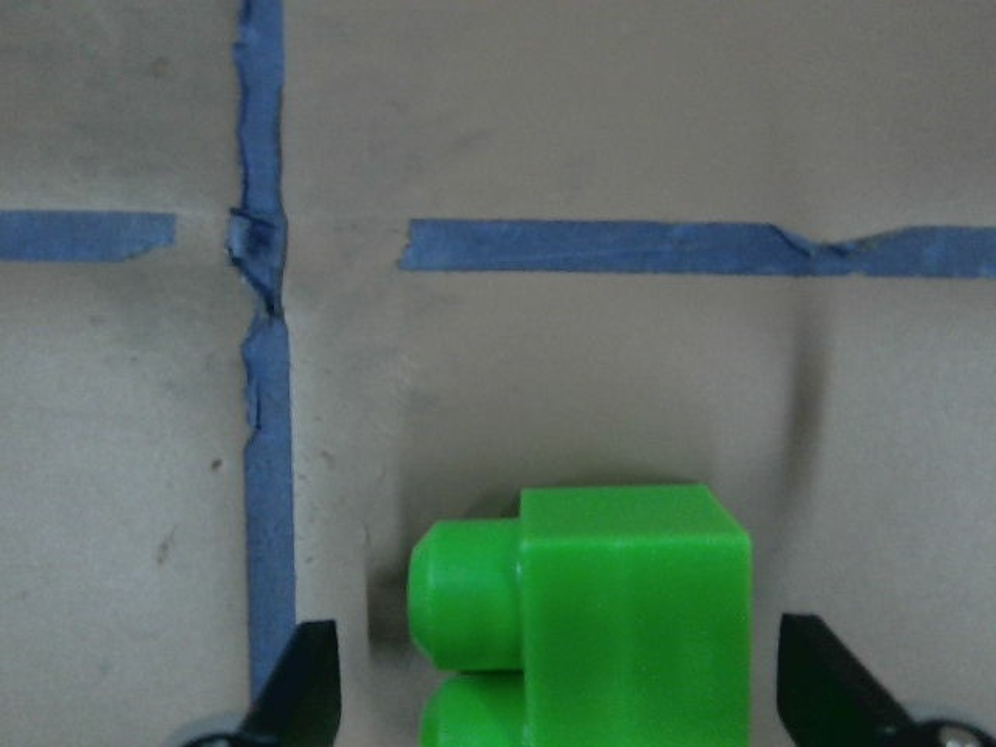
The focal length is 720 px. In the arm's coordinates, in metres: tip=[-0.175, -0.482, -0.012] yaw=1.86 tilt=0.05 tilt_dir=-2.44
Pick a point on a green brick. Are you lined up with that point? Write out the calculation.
Green brick: pixel (599, 615)
Where the gripper would land: (554, 634)
Error right in the picture ≈ 0.006 m
Error up in the picture ≈ 0.020 m
Picture right, in the arm's axes = (cos(yaw), sin(yaw)) = (cos(1.86), sin(1.86)) = (-0.285, 0.958)
Picture up, in the arm's axes = (-sin(yaw), cos(yaw)) = (-0.958, -0.285)
Move = error right · picture right + error up · picture up = 0.006 · (-0.285, 0.958) + 0.020 · (-0.958, -0.285) = (-0.021, 0.000) m
New position = tip + move = (-0.175, -0.482) + (-0.021, 0.000) = (-0.196, -0.482) m
Distance to move = √((-0.021)² + 0.000²) = 0.021 m
Lined up (within 0.02 m)? 0.021 ≥ 0.02, so no
